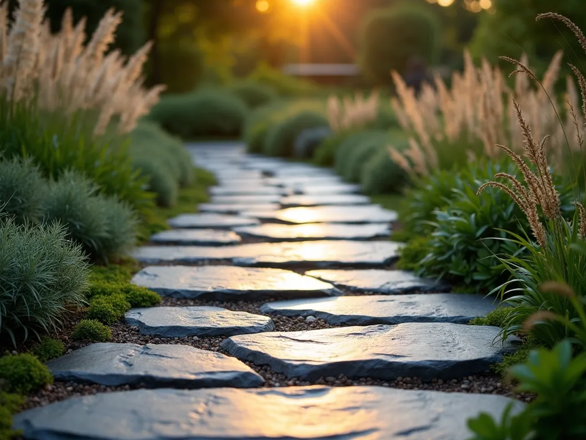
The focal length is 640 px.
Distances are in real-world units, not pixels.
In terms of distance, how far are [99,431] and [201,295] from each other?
1446mm

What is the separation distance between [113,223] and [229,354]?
154cm

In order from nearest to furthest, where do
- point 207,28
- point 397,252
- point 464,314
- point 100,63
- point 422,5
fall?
point 464,314, point 397,252, point 100,63, point 207,28, point 422,5

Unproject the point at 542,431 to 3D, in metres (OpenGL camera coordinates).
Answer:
(0.64, -0.54, -1.64)

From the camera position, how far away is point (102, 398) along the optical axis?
1.98 meters

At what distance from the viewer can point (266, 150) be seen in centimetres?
1108

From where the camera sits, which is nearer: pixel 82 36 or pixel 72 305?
pixel 72 305

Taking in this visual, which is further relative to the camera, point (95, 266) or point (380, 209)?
point (380, 209)

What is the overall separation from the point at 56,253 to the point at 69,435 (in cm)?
100

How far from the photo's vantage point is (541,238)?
7.14 ft

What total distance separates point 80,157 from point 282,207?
2.11 meters

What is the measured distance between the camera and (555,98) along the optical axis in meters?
6.03

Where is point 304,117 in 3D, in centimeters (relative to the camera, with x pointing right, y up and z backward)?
(19, 172, -1069)

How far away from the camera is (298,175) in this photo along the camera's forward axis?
824cm

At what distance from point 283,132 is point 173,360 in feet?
28.3

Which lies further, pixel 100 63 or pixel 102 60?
pixel 102 60

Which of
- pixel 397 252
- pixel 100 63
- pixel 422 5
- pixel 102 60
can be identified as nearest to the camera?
pixel 397 252

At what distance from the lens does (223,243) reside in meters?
4.44

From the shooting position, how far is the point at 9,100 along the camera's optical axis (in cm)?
417

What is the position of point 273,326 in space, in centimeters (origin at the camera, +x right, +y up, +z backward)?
(-8, -46, -277)

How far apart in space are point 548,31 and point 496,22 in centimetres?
64

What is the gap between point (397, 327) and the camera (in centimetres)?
264

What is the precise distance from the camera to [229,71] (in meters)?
33.4
